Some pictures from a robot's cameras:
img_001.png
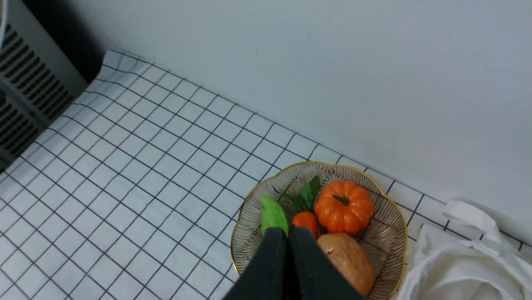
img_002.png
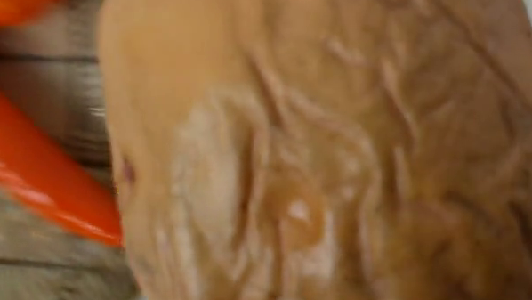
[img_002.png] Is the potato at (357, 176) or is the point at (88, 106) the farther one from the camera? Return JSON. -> {"result": "point at (88, 106)"}
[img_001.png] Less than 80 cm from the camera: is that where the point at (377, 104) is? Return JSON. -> {"result": true}
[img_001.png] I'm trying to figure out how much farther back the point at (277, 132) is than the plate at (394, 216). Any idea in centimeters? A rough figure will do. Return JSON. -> {"result_cm": 17}
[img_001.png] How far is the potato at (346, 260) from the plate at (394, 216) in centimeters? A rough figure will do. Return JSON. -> {"result_cm": 10}
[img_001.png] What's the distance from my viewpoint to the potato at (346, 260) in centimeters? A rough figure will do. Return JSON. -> {"result_cm": 49}
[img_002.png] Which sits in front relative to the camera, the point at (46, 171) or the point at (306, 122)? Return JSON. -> {"result": "point at (306, 122)"}
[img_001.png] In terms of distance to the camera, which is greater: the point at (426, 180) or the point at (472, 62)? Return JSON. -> {"result": "point at (426, 180)"}
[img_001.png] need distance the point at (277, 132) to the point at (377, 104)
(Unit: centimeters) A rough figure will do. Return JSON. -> {"result_cm": 28}
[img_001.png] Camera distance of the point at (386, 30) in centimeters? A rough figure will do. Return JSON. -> {"result_cm": 35}
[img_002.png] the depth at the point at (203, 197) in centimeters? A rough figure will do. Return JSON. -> {"result_cm": 9}
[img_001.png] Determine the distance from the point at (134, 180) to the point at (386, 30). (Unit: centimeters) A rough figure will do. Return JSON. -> {"result_cm": 55}
